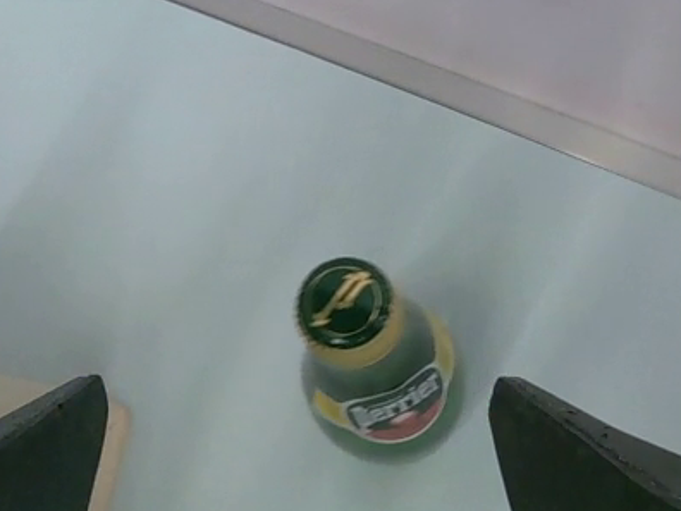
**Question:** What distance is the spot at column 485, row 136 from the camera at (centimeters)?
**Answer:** ~38.9 cm

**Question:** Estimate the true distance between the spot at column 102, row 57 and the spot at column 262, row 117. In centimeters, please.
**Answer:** ~12.6 cm

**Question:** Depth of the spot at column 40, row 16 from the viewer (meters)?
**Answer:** ~0.471 m

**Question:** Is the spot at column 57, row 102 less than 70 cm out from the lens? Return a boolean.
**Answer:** True

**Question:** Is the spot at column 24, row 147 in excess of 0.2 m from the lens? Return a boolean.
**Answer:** True

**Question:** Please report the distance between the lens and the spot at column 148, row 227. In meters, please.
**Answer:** ~0.398 m

